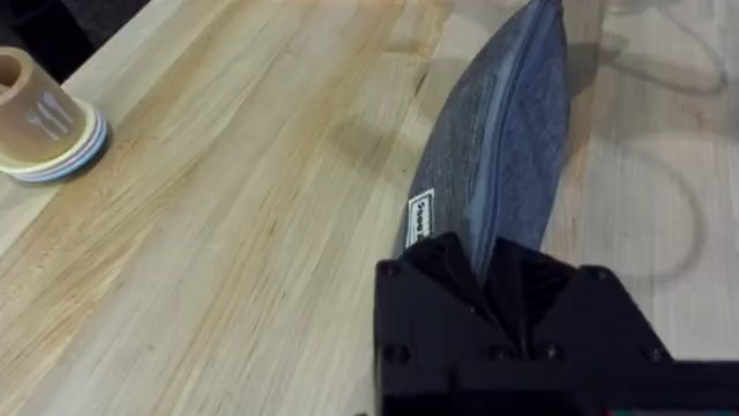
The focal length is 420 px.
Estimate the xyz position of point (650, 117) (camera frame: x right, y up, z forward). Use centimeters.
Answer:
(21.6, 7.2, 31.9)

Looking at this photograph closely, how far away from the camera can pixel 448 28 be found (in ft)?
1.29

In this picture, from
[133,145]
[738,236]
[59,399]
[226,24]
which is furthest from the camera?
[226,24]

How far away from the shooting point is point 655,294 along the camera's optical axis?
247 millimetres

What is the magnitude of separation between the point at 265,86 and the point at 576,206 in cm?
26.6

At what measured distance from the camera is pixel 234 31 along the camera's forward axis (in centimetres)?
41.2

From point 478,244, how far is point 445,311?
57 mm

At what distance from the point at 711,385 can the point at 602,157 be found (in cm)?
24.4

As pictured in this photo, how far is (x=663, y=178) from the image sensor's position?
0.29 meters

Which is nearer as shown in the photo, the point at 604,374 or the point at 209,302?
the point at 604,374

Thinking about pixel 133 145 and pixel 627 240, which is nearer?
pixel 627 240

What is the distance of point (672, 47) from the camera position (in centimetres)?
35.8

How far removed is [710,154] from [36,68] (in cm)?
47.3

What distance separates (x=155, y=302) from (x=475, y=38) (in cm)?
33.7

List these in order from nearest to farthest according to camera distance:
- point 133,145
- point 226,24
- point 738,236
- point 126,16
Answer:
1. point 738,236
2. point 133,145
3. point 226,24
4. point 126,16

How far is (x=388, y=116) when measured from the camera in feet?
1.11

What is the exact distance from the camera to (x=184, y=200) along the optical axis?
1.005ft

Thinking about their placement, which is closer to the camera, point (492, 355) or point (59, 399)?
point (492, 355)

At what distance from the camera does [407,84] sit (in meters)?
0.35

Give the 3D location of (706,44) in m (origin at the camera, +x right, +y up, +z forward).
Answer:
(0.289, 0.143, 0.358)

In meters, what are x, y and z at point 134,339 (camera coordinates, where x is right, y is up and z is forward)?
(-0.140, -0.076, 0.253)

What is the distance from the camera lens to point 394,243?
271mm

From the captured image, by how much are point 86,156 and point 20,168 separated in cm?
4.2
